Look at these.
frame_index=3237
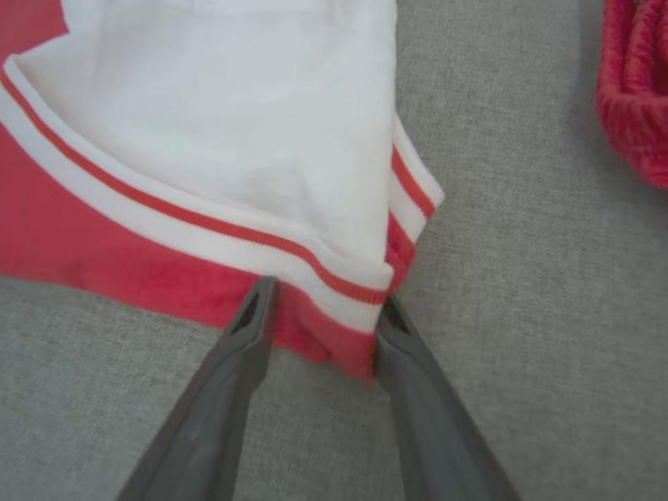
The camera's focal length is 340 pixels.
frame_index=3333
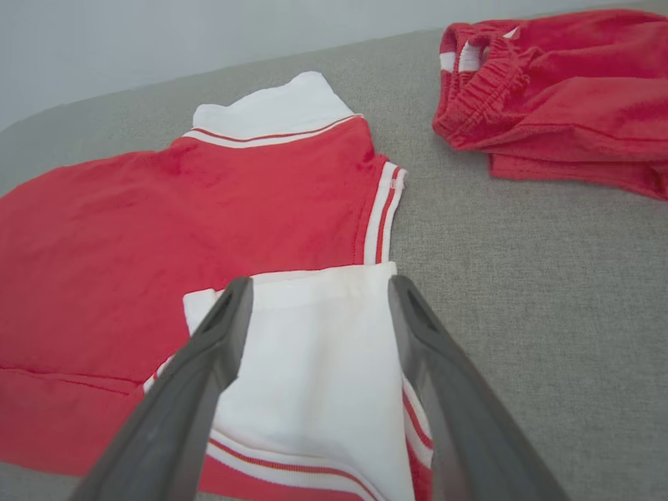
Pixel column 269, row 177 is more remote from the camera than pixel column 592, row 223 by 2.7 inches.
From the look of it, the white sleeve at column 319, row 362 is 6.6 inches from the camera.
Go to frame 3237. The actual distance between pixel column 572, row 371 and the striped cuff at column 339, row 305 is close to 2.6 inches.
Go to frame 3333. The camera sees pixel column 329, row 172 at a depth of 9.1 inches.
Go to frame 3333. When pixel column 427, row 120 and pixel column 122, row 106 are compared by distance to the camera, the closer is pixel column 427, row 120.
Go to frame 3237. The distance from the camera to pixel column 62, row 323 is 4.1 inches.
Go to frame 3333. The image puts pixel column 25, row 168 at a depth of 15.0 inches.
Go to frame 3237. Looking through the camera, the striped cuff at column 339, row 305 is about 3.8 inches away.
